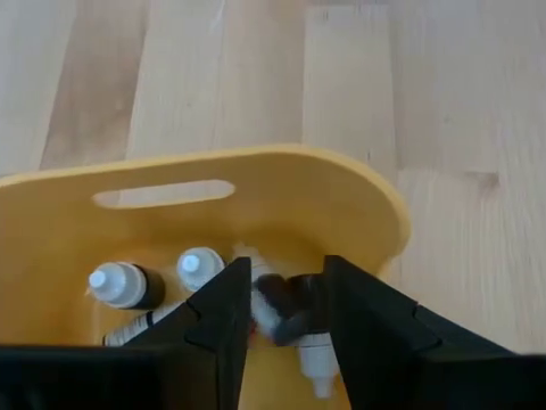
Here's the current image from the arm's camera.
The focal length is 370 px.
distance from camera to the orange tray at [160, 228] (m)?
0.14 m.
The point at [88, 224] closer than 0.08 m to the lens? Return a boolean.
False
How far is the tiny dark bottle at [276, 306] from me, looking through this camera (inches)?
5 in.
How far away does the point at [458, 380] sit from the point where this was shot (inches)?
2 in.
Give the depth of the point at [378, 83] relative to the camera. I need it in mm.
194 mm.
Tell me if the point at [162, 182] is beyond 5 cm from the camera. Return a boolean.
True
